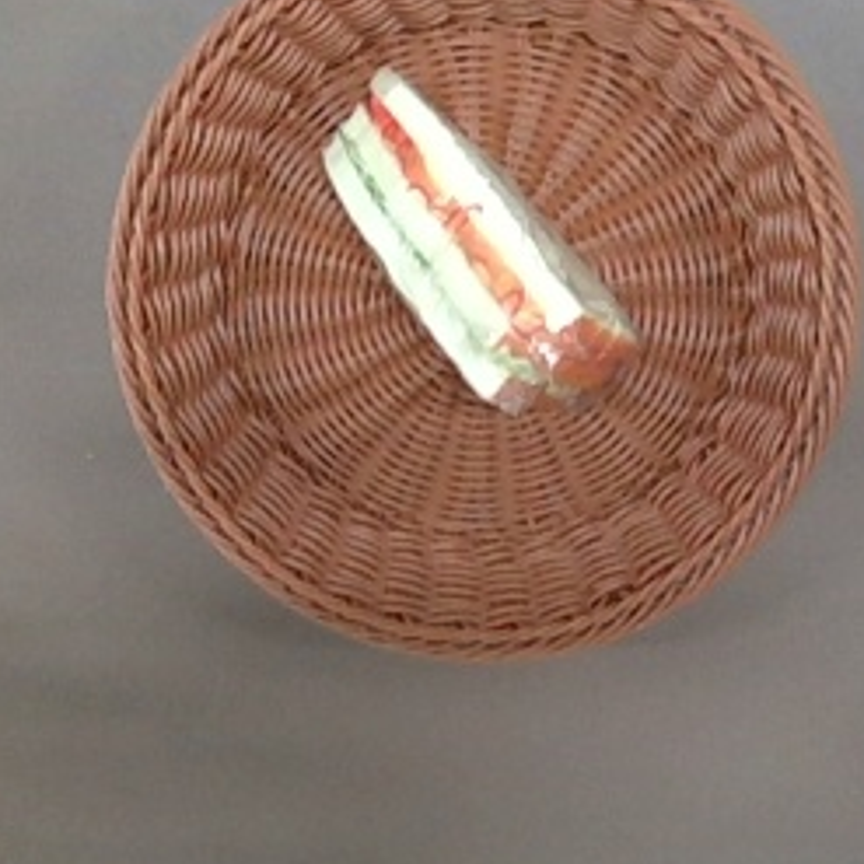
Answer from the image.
If you resized a life-size image of the basket seen at (246, 456) to match the actual dimensions of the sandwich, would you be shrinking it?
Answer:
yes
Suppose the sandwich and the basket seen at (246, 456) traded containers that were each made to measure. Which would end up with spare room, the basket seen at (246, 456) or the sandwich?
Answer:
the sandwich
